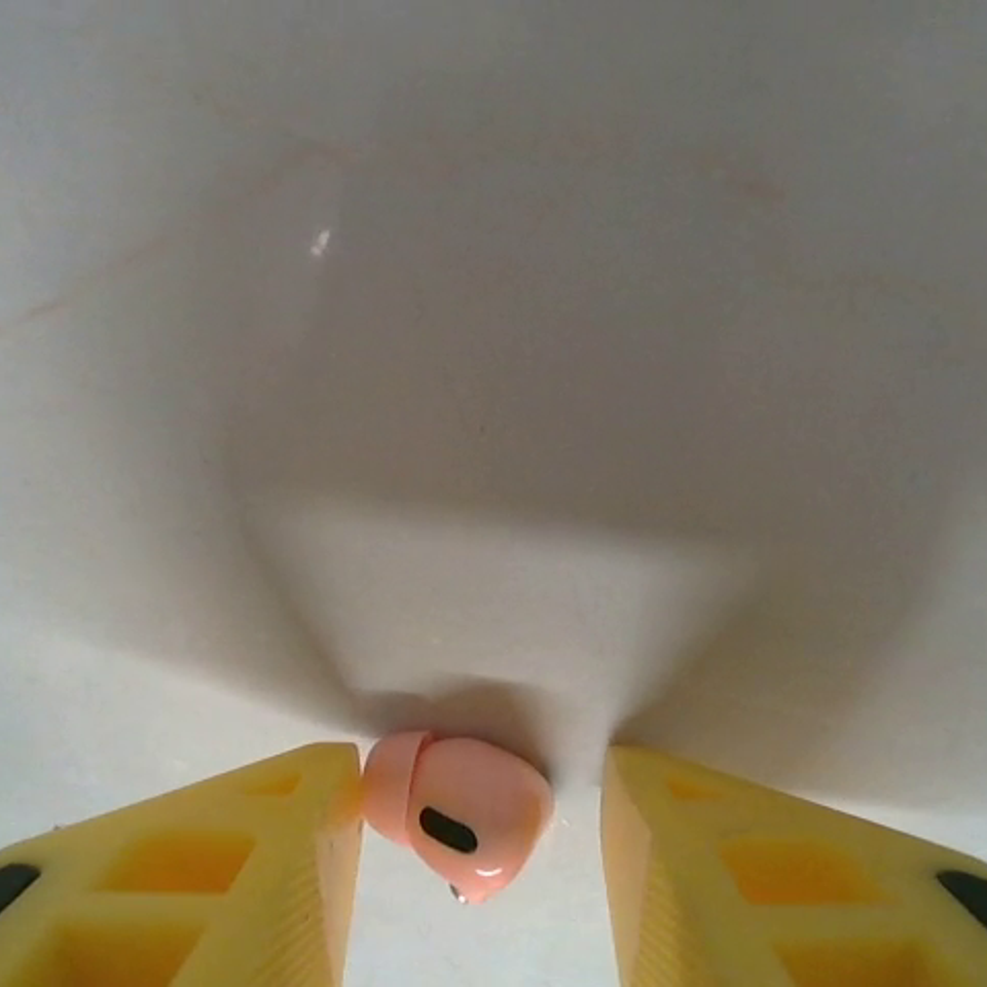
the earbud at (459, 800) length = 2.0 cm
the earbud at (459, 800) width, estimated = 1.4 cm
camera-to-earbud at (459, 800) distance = 8.6 cm
